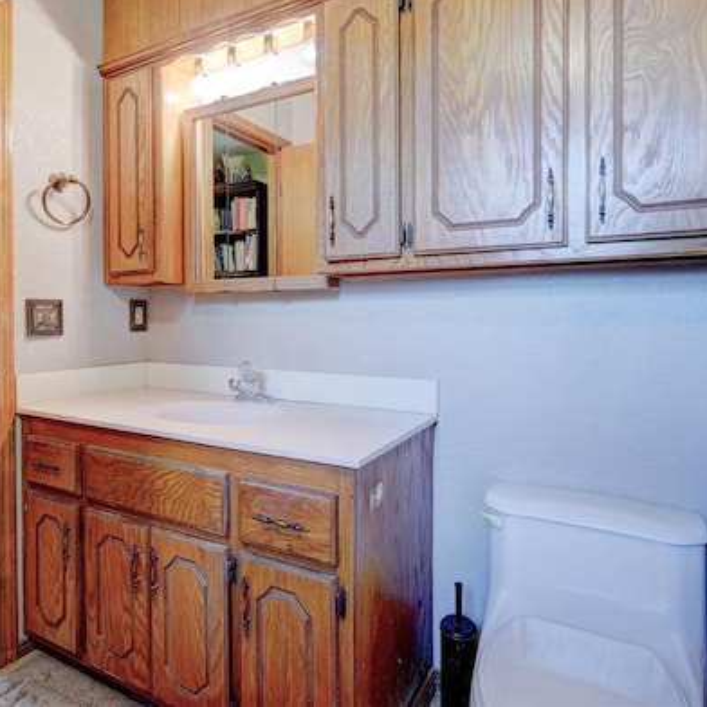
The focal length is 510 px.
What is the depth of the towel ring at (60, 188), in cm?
192.8
